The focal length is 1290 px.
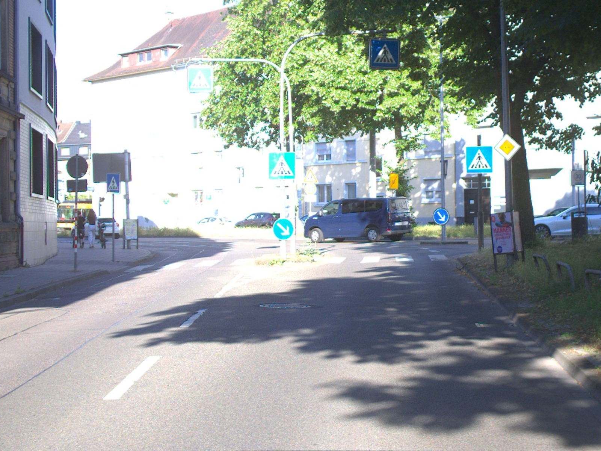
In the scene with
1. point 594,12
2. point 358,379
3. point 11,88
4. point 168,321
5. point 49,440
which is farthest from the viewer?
point 11,88

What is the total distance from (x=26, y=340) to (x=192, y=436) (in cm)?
727

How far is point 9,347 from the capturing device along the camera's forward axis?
14663 mm

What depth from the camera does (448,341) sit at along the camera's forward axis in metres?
14.8

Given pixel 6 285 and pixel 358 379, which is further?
pixel 6 285

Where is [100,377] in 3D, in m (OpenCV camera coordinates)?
(-1.81, 1.36, 11.66)

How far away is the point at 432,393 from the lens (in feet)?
35.0

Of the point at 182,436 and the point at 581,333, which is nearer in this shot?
the point at 182,436

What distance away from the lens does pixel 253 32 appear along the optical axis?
66.0 metres

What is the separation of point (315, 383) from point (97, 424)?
2.65 m

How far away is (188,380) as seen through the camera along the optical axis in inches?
443

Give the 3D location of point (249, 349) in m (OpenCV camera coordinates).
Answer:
(-0.55, 1.31, 13.71)

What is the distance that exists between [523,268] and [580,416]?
17.1 meters

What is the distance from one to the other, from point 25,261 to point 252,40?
34862mm

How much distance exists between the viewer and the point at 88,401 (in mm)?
10192

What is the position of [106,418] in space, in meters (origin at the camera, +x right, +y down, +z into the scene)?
(-1.38, 1.37, 9.20)

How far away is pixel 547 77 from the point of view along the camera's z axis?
34.0 meters

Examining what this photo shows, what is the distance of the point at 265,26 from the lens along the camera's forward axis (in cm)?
6596

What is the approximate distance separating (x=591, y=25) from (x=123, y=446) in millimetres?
14533

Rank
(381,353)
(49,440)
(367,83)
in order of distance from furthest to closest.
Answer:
(367,83) > (381,353) > (49,440)

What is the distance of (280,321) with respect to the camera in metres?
16.9

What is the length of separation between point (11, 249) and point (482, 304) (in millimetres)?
15510

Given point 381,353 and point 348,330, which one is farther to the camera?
point 348,330
